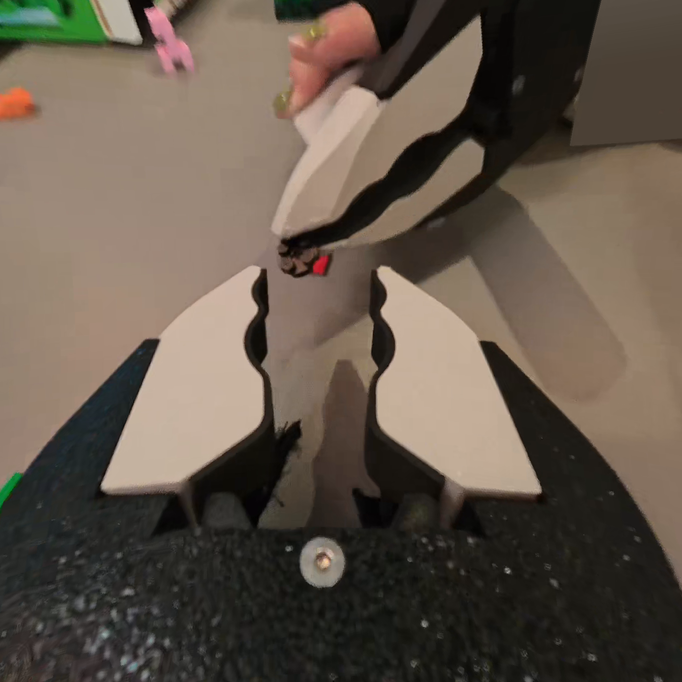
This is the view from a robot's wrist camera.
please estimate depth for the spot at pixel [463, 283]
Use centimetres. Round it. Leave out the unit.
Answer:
20
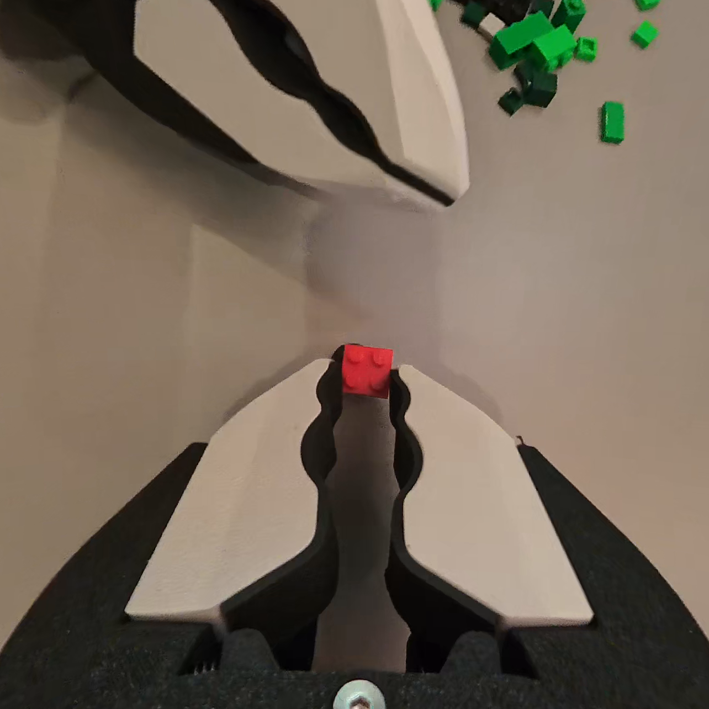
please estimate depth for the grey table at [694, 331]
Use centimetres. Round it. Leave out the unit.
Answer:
17
